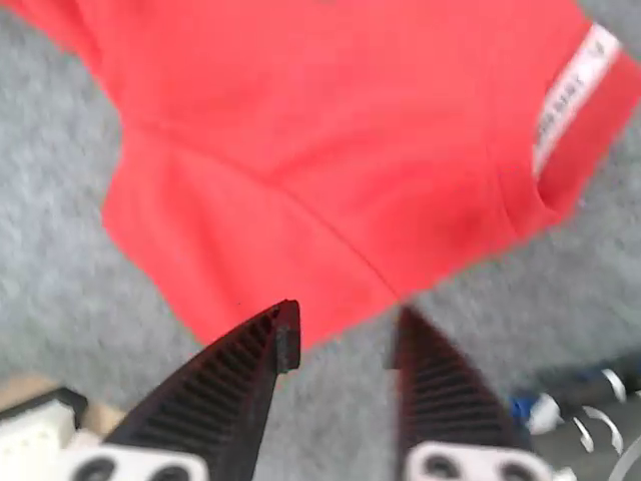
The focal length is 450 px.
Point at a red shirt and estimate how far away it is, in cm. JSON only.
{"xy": [332, 150], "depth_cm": 19.4}
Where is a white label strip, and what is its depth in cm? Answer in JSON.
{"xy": [566, 95], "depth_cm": 17.9}
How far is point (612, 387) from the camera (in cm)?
22.3
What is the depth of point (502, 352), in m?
0.234
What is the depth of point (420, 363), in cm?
10.3
